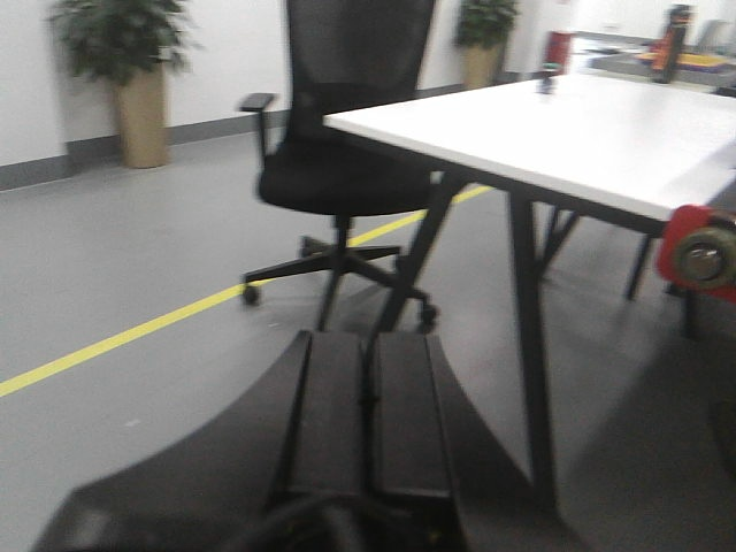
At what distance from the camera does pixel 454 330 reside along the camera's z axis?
1784 millimetres

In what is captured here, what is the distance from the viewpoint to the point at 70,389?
56.71 inches

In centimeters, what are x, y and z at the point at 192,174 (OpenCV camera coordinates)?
(-86.1, -39.8, 300.7)

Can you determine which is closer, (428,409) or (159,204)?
(428,409)

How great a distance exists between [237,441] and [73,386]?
1571mm

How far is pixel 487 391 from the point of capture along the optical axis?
1523 mm

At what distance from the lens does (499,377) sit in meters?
1.58

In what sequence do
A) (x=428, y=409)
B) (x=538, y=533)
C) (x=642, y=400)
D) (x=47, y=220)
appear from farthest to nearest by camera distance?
(x=47, y=220), (x=642, y=400), (x=428, y=409), (x=538, y=533)

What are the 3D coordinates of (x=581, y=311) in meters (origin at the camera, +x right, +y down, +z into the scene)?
(0.772, 0.211, 1.946)

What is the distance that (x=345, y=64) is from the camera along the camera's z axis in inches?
70.34

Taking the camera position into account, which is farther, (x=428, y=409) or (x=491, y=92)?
(x=491, y=92)

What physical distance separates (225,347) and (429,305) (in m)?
0.65

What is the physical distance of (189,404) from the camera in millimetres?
1414

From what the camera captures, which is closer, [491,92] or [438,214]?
[438,214]

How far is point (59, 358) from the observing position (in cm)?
155.1

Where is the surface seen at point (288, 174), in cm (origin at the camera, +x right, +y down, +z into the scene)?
(-18.5, -20.7, 156.0)

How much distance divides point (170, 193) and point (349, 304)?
50.97 inches

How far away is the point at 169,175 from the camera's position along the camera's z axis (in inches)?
116.97

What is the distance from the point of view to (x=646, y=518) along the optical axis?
3.886 ft

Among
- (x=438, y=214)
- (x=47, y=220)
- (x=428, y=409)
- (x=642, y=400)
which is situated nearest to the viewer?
(x=428, y=409)

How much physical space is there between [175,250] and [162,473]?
222.2cm

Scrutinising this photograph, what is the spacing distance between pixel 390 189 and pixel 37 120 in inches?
81.31

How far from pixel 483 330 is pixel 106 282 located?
1269 mm
